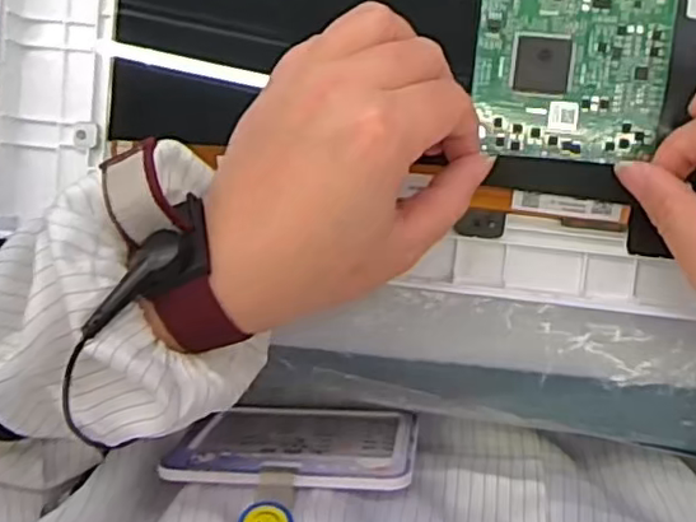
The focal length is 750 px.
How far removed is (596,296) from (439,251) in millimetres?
63

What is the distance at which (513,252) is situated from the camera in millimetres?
293

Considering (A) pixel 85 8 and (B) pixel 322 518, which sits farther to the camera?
(A) pixel 85 8

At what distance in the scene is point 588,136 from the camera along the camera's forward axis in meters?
0.28

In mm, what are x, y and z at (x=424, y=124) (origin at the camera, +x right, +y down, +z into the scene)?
(23, -42, 229)

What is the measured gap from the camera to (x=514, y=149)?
0.28m

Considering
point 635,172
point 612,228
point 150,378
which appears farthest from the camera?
point 612,228

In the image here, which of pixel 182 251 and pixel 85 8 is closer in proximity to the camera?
pixel 182 251

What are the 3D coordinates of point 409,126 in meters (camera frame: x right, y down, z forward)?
(0.018, -0.040, 0.225)

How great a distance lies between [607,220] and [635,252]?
0.66 inches

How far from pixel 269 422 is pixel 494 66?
17.9 cm

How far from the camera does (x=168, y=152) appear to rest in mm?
261

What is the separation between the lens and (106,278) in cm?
23.1

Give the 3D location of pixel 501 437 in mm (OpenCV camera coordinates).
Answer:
(69, 79, 335)

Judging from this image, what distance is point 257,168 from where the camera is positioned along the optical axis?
232 mm

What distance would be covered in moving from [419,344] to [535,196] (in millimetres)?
76

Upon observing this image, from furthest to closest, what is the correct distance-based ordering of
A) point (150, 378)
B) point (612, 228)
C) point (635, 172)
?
point (612, 228), point (635, 172), point (150, 378)

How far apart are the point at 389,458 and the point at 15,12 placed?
0.23 meters

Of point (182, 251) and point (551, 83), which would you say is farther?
point (551, 83)

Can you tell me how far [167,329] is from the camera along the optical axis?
0.24m

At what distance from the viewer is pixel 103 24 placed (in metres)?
0.31

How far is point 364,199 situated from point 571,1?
121mm

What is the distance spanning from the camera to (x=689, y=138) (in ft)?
0.80
